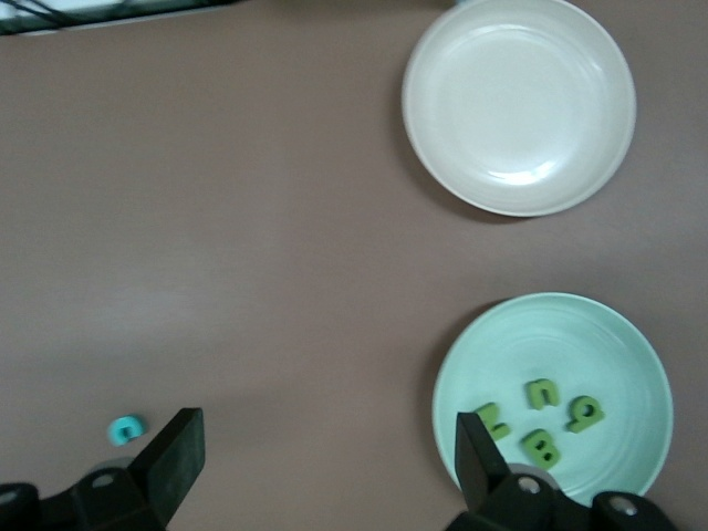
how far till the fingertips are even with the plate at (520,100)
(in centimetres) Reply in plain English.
In the pointing direction, the distance still to close between the jaws and the plate at (520,100) is 24.4 centimeters.
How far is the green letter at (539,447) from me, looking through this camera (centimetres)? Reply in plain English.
The photo places the green letter at (539,447) at a depth of 37.0 centimeters.
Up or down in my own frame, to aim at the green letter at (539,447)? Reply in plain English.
To line up on the green letter at (539,447), the camera view shows the gripper should go down.
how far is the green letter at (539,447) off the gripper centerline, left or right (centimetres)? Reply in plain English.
I need to move sideways to line up with the green letter at (539,447), and the move is 16.8 centimeters to the right.
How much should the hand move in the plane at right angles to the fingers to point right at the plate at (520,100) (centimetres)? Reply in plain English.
To point right at the plate at (520,100), I need to shift 15.9 centimeters to the right and 19.7 centimeters up.
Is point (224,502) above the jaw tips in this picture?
No.
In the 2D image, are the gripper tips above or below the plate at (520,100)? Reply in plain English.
The gripper tips appear below the plate at (520,100) in the 2D image.
